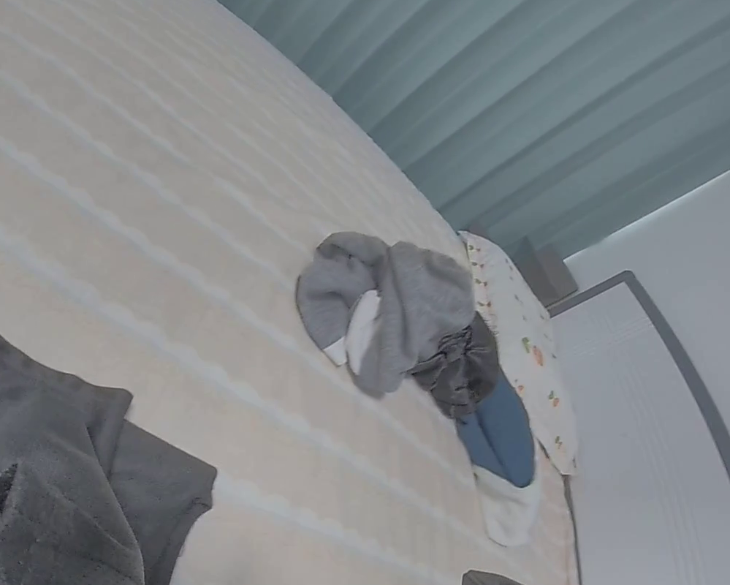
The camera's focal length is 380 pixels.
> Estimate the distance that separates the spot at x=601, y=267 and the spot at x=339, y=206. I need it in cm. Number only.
129.2
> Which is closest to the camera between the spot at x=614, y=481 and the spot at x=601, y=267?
spot at x=614, y=481
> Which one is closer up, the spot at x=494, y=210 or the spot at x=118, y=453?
spot at x=118, y=453
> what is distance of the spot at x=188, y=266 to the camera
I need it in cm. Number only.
31.1
